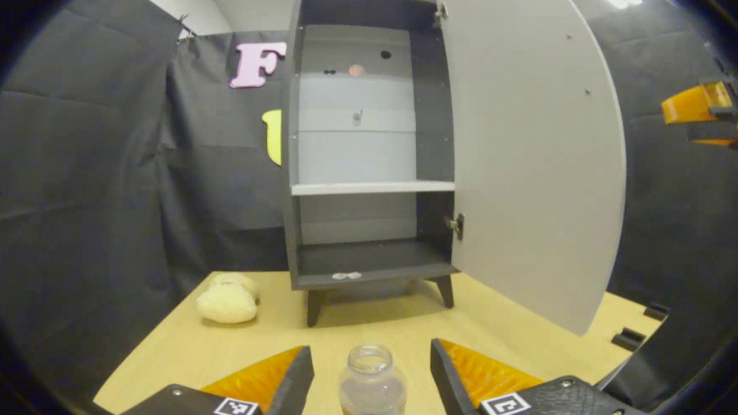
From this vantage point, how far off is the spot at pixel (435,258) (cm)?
around 64.1 cm
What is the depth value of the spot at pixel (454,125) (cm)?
around 56.0 cm
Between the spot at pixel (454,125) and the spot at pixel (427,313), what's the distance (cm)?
around 51.3 cm
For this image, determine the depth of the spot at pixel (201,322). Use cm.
around 50.8 cm
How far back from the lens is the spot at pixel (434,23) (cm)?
around 56.5 cm
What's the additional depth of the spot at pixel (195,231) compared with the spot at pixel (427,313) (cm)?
around 40.6 cm
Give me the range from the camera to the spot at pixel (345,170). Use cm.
around 82.4 cm
